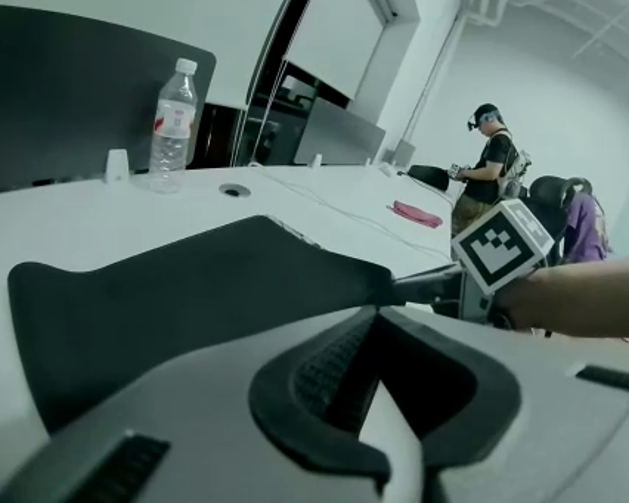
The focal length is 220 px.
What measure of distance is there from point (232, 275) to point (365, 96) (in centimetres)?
142.4

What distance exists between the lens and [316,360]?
0.08 m

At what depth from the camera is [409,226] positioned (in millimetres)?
625

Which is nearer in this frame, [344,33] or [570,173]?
[344,33]

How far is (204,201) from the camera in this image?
407 mm

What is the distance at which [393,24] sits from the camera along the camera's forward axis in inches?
35.91

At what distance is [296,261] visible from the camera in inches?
13.82

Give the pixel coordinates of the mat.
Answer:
(173, 283)

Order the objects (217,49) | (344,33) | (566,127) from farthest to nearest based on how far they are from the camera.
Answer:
(566,127) > (344,33) > (217,49)

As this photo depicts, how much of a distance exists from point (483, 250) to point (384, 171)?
4.082 ft

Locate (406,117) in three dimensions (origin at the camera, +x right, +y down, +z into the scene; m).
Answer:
(0.863, -1.316, 1.795)

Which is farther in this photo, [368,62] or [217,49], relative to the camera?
[368,62]

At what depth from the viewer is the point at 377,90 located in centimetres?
114.6

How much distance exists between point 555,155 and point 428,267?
9.448 ft

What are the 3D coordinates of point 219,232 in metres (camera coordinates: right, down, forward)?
(-0.147, -0.026, 0.349)

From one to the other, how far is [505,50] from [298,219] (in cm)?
313.8

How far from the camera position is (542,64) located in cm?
108.1

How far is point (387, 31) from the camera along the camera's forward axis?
3.121 ft
